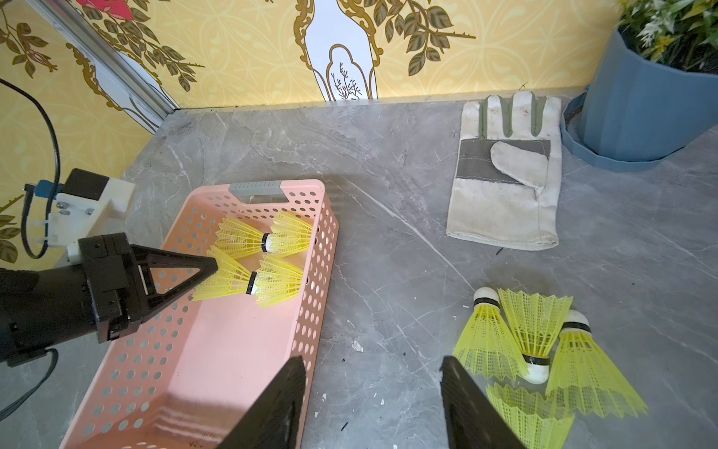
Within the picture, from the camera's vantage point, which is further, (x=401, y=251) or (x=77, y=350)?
(x=77, y=350)

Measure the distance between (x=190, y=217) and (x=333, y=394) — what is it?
0.957ft

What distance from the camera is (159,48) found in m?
0.531

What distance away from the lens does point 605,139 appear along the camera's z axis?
12.26 inches

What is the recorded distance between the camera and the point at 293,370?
0.085 m

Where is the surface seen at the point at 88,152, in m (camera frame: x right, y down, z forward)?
(-0.604, -0.149, 0.548)

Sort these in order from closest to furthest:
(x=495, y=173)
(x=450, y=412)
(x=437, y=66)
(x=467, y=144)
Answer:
(x=450, y=412) < (x=495, y=173) < (x=467, y=144) < (x=437, y=66)

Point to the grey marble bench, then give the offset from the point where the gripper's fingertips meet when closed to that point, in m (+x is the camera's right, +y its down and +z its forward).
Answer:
[387, 233], offset (0.030, -0.041, 0.263)

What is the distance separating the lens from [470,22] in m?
0.386

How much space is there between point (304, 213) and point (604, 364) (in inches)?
13.83

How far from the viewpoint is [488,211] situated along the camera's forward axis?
1.102ft

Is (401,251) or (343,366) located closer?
(343,366)

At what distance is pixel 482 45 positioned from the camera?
1.348ft

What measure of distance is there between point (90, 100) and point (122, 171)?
14.5 centimetres

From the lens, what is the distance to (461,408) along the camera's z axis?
0.241 ft

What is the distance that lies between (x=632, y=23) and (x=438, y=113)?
244 millimetres

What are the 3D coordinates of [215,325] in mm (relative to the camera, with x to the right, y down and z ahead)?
(-209, 128, 348)

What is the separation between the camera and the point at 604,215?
0.307 metres
